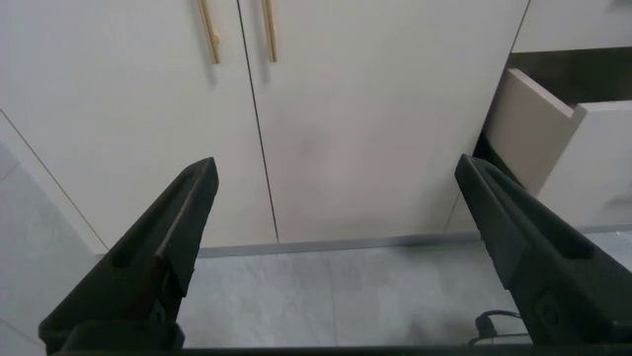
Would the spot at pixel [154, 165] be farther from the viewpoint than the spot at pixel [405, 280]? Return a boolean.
False
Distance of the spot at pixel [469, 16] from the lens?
~21.7 inches.
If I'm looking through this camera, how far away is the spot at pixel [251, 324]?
~33.0 inches.
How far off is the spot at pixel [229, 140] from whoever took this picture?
~28.7 inches.
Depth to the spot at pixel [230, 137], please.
~28.5 inches.
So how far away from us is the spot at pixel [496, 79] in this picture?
~25.0 inches.
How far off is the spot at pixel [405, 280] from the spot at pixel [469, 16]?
~27.0 inches.
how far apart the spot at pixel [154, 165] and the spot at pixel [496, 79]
~30.7 inches.
